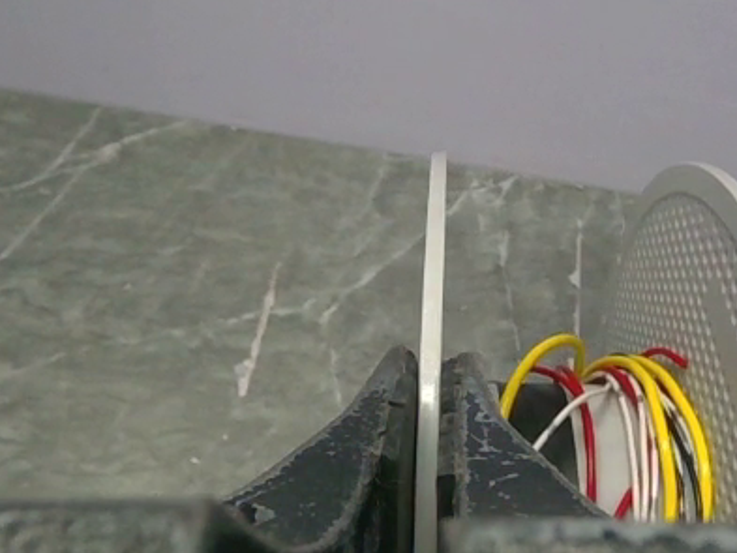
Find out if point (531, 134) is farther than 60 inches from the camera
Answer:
No.
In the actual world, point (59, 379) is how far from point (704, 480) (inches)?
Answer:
18.7 inches.
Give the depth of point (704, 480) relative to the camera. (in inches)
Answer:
6.2 inches.
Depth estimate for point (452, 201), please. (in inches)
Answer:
25.1 inches.
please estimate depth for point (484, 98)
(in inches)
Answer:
23.6 inches.
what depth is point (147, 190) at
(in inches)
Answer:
24.8 inches.
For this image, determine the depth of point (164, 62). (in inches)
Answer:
24.7 inches.
